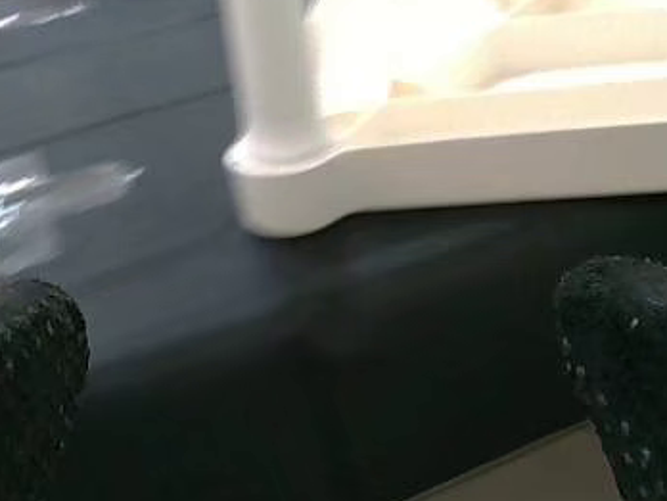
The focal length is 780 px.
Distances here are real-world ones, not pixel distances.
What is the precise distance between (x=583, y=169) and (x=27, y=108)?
406mm

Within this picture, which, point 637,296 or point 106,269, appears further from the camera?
point 106,269

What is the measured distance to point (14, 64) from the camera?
2.180 feet

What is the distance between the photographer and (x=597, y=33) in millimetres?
461

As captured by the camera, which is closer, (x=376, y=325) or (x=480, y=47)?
(x=376, y=325)

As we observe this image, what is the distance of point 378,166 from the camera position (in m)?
0.345

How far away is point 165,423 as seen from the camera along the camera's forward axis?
0.960 ft

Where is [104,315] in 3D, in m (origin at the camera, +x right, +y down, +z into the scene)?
(-0.098, 0.028, 0.333)

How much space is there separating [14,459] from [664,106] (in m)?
0.332

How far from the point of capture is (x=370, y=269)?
13.16 inches

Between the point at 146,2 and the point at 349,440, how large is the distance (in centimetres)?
60.1

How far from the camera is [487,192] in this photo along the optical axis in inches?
13.84

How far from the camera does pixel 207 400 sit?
297 mm

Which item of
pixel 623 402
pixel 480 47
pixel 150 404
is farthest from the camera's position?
pixel 480 47

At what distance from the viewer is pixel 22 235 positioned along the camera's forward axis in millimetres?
403

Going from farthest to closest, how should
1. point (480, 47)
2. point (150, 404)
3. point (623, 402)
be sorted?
point (480, 47) → point (150, 404) → point (623, 402)

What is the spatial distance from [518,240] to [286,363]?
4.48 inches

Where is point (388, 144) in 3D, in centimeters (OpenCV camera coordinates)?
(2.4, -4.6, 34.1)

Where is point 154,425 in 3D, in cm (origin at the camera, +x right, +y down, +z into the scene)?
(-6.7, 6.5, 29.2)

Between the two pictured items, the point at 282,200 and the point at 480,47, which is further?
the point at 480,47

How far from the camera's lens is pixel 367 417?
316 mm

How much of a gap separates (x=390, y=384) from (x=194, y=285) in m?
0.096

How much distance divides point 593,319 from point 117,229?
1.083 ft
